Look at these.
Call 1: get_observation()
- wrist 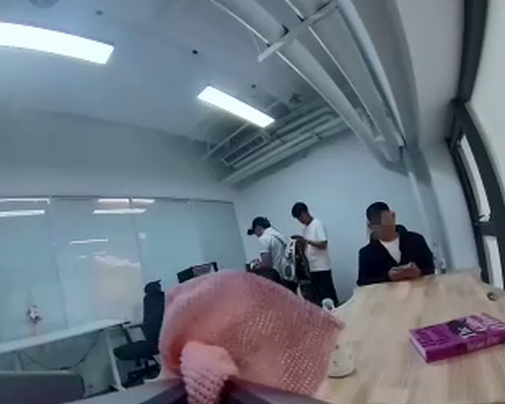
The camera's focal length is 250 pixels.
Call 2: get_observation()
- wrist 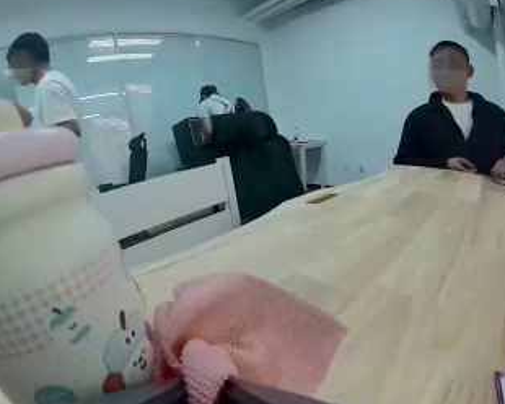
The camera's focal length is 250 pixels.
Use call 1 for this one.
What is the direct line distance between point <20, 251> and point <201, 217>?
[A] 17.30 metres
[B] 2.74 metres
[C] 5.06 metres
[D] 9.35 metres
B
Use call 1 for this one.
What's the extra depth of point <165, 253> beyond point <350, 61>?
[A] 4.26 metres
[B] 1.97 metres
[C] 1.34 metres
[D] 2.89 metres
B
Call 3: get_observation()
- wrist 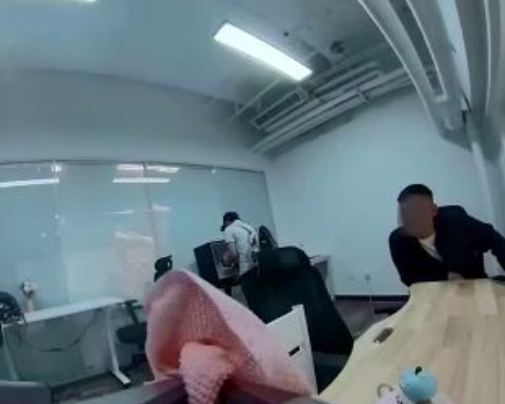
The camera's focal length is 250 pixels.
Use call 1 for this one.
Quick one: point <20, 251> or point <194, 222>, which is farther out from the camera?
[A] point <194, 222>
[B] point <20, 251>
A
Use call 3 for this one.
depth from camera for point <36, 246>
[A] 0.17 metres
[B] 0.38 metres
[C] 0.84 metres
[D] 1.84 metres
D
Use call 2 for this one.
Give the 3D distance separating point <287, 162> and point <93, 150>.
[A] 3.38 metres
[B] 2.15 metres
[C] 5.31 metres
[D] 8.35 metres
B
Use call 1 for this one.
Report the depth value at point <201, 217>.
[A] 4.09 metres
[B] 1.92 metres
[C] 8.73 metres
A
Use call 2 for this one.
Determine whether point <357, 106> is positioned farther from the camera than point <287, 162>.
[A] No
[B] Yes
B
